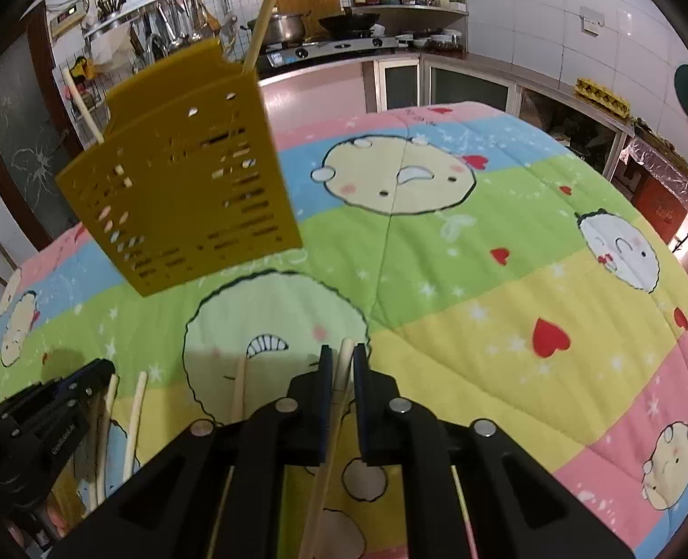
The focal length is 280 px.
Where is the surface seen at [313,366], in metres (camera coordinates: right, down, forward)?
(-0.016, 0.047, 0.144)

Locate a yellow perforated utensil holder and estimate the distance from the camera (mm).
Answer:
(183, 187), 143 mm

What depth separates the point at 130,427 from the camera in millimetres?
118

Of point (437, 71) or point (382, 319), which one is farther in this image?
point (437, 71)

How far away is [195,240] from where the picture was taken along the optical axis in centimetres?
17.4

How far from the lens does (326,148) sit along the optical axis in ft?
0.92

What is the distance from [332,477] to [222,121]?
19.2cm

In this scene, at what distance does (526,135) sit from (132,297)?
1.540ft

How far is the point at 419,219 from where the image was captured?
0.20m

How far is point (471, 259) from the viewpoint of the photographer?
6.65 inches

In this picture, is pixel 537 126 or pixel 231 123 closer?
pixel 231 123

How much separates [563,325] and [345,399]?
0.14 metres

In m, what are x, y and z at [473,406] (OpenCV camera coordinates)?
(0.065, 0.064, 0.118)

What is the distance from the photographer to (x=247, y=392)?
0.14 metres

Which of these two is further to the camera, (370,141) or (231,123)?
(370,141)

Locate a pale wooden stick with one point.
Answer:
(346, 362)

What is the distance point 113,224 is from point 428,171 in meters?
0.26

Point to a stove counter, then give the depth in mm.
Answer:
[340, 43], 899 mm

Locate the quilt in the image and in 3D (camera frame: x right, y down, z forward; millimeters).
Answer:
(520,277), at (114, -1, 154)

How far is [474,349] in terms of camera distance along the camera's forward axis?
0.444 feet

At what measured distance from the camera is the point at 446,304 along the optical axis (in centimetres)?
15.4
